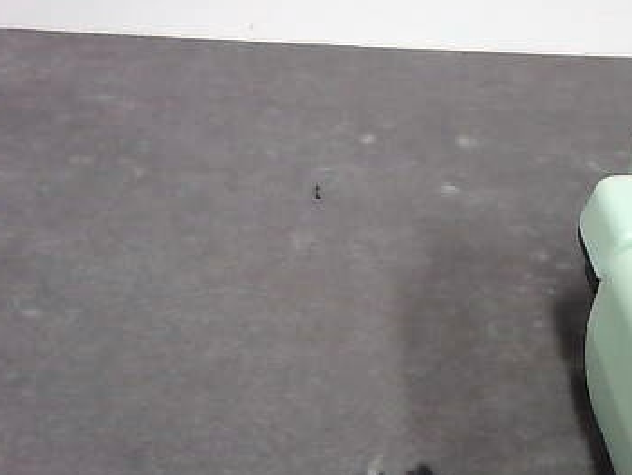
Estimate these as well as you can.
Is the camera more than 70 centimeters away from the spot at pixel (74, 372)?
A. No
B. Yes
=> A. No
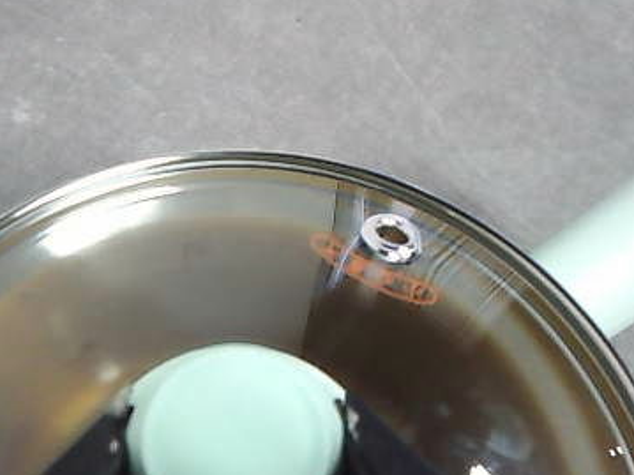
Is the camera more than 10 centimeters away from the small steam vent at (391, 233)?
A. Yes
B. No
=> A. Yes
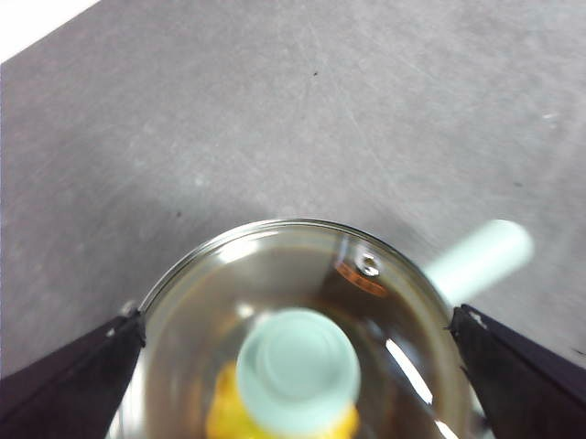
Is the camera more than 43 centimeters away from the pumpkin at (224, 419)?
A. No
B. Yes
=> A. No
